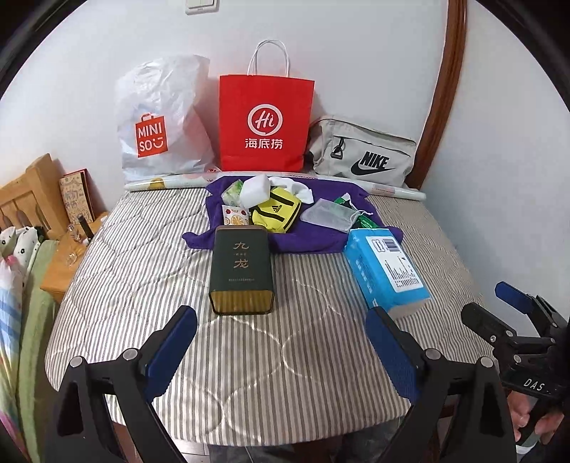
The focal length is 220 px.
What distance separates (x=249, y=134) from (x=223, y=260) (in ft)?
1.219

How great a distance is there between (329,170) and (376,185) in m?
0.141

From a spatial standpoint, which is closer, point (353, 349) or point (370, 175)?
point (353, 349)

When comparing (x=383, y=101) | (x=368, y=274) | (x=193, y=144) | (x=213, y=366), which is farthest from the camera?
(x=383, y=101)

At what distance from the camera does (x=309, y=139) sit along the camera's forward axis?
0.578m

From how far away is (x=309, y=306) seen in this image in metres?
0.314

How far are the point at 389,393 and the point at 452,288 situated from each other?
11.45 inches

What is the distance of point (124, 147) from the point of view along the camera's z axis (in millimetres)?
406

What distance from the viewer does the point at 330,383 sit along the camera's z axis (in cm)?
23.5

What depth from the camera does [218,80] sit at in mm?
454

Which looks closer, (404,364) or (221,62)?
(404,364)

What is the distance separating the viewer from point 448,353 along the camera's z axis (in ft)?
0.858

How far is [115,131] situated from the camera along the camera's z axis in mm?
476

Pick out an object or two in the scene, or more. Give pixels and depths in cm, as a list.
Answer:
- purple cloth (314,239): 37.1 cm
- dark tin (242,272): 26.6 cm

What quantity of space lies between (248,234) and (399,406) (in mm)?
336

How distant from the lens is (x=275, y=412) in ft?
0.667

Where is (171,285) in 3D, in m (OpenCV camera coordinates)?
(-0.174, 0.061, 0.310)

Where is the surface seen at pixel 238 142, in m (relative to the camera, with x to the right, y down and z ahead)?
(-0.110, -0.267, 0.508)
